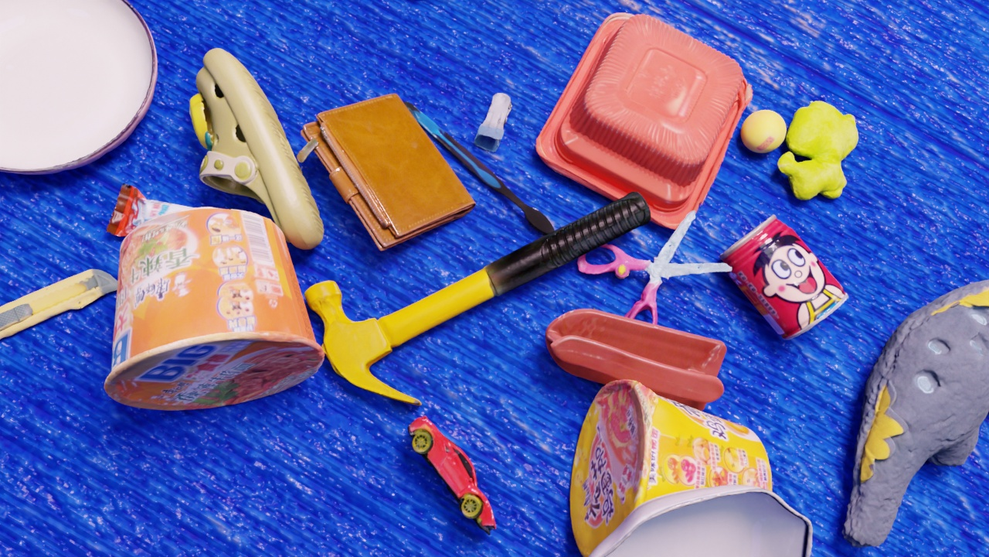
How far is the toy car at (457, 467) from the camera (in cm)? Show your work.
Edge pixels: (414, 419), (495, 526)
Physical size ≈ 10.6 cm
Size in pixels = √((495 - 414)² + (526 - 419)²) = 134 px
Focal length ≈ 710 px
Depth = focal length × physical size / size in pixels = 710 × 10.6 / 134 = 56.2 cm
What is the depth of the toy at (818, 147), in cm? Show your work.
Edge pixels: (813, 101), (813, 196)
Physical size ≈ 9.2 cm
Size in pixels = 196 - 101 = 95 px
Depth = focal length × physical size / size in pixels = 710 × 9.2 / 95 = 68.8 cm
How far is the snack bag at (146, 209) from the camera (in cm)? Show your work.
Edge pixels: (122, 185), (190, 209)
Physical size ≈ 6.1 cm
Size in pixels = √((190 - 122)² + (209 - 185)²) = 72 px
Depth = focal length × physical size / size in pixels = 710 × 6.1 / 72 = 60.2 cm
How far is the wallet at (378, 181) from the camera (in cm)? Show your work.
Edge pixels: (340, 107), (427, 231)
Physical size ≈ 13.2 cm
Size in pixels = √((427 - 340)² + (231 - 107)²) = 151 px
Depth = focal length × physical size / size in pixels = 710 × 13.2 / 151 = 62.1 cm
